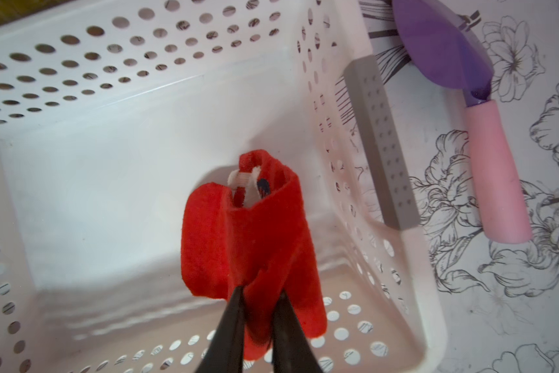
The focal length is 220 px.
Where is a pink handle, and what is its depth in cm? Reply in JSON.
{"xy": [505, 220], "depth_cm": 16.2}
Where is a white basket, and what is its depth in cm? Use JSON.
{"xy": [91, 168], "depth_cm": 18.9}
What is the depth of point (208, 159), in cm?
18.8
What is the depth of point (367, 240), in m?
0.143
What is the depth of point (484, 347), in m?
0.185
